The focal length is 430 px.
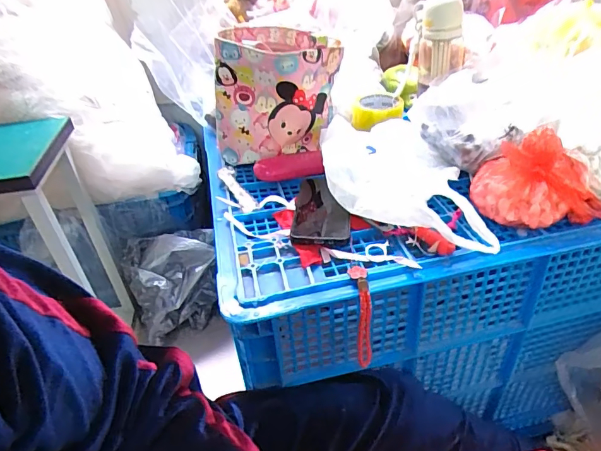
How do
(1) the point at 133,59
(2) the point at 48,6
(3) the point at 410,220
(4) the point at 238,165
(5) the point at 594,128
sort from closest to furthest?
(3) the point at 410,220 → (5) the point at 594,128 → (4) the point at 238,165 → (2) the point at 48,6 → (1) the point at 133,59

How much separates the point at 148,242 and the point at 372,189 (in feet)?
2.114

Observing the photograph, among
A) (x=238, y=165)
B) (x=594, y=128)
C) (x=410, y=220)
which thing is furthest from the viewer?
(x=238, y=165)

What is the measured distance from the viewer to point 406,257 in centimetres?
54.9

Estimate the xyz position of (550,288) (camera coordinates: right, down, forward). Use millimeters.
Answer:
(351, 88, 598)

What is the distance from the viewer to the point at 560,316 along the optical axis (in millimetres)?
641

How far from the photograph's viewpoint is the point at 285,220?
62.5 centimetres

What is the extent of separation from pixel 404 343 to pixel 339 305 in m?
0.132

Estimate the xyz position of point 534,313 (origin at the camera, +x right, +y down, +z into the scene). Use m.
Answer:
(0.341, 0.128, 0.621)

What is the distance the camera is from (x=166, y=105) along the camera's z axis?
1195mm

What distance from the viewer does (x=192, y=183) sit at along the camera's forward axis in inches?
41.61

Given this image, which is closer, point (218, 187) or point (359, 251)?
point (359, 251)

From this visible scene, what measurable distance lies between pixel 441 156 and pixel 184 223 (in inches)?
27.59

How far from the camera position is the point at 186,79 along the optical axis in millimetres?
862

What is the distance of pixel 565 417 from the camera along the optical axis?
30.42 inches

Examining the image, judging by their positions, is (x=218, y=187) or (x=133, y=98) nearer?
(x=218, y=187)

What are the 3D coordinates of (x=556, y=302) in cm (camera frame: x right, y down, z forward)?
(37.2, 11.1, 61.8)

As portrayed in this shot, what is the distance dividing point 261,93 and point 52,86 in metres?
0.444

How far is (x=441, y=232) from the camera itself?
1.748 feet

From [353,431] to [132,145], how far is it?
719 millimetres

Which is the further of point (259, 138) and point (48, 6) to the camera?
point (48, 6)

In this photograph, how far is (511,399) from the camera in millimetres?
755

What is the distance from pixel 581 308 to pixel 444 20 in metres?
0.513
